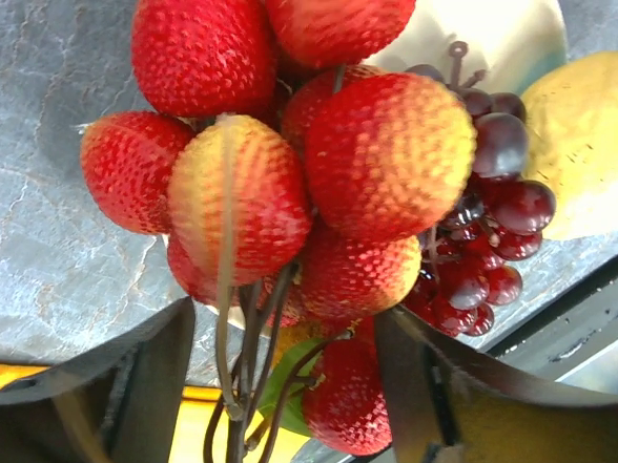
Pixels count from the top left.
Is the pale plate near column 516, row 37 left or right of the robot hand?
right

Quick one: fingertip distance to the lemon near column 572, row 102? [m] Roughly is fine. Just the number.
0.13

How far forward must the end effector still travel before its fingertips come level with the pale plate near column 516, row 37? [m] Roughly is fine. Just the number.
0.11

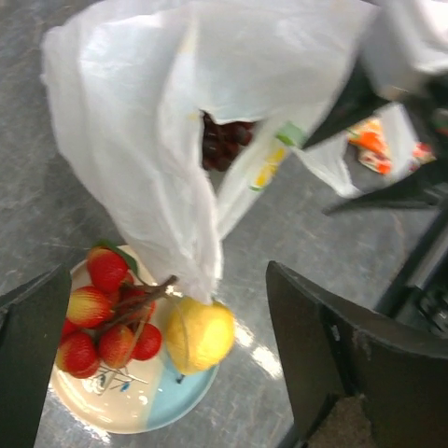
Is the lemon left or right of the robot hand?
right

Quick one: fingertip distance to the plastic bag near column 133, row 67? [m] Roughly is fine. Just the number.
0.25

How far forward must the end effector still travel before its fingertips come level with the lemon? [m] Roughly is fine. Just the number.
0.08

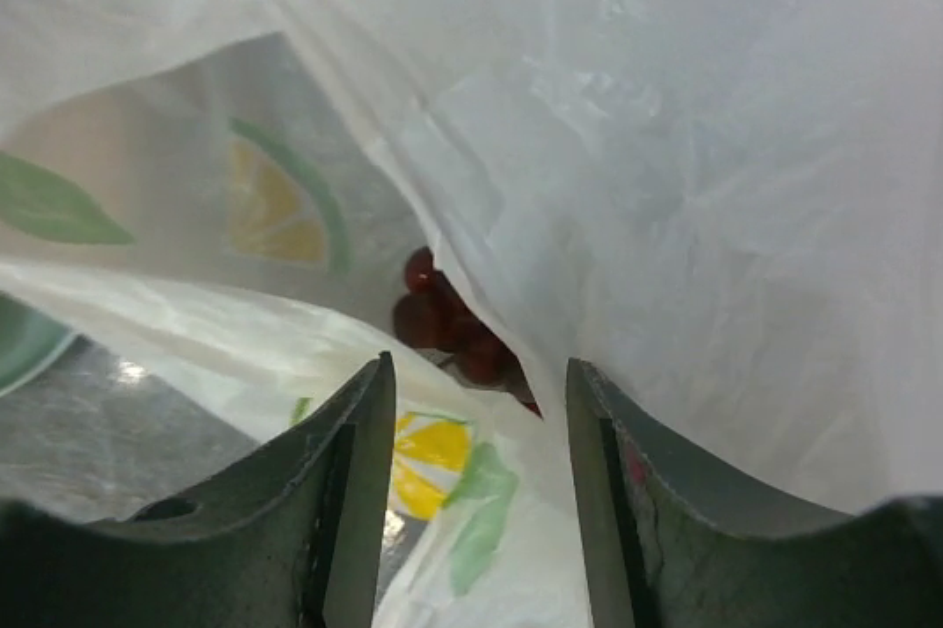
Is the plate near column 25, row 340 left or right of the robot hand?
left

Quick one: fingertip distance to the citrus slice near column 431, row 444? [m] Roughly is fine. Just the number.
0.06

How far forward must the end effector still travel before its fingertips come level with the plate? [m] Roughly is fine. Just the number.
0.08

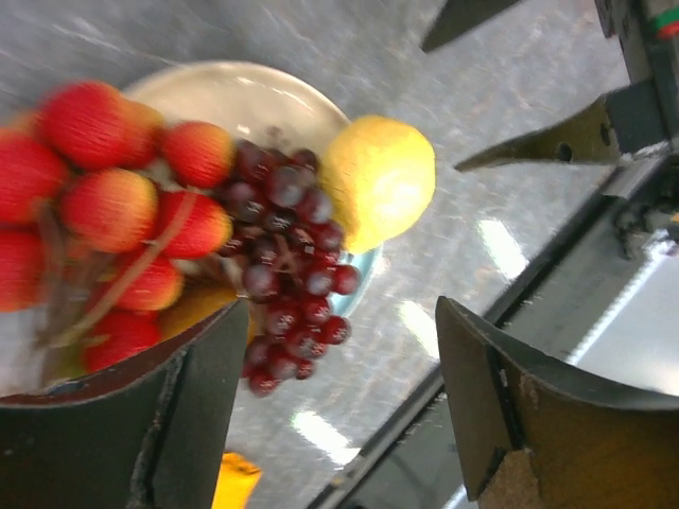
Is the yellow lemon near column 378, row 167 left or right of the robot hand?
right

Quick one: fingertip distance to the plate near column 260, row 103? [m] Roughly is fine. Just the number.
0.18

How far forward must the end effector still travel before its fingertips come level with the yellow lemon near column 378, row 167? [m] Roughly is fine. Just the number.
0.11

